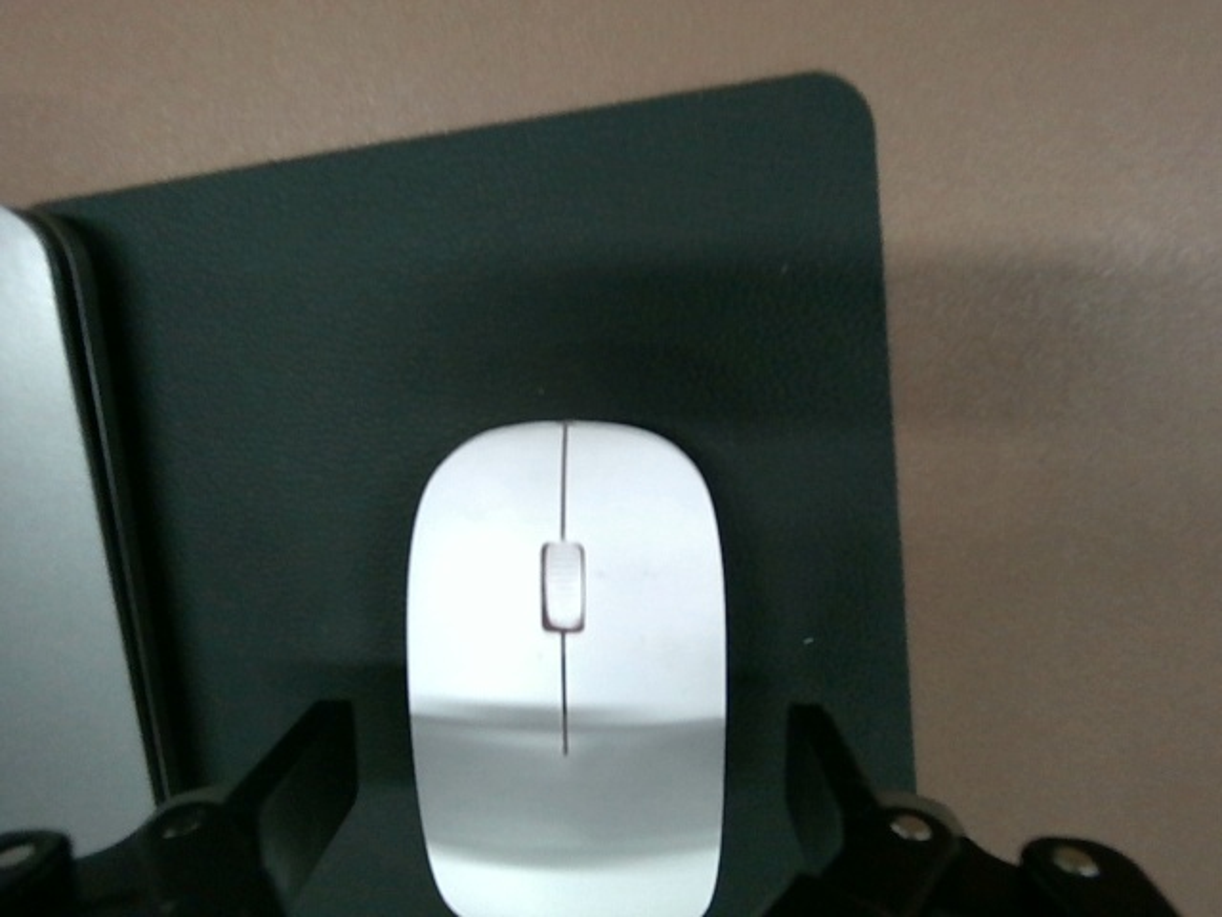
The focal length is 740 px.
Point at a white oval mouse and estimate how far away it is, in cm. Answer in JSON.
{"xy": [566, 597], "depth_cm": 13.5}
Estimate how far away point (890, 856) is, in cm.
10.0
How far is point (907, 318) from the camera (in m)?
0.14
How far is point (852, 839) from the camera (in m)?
0.11
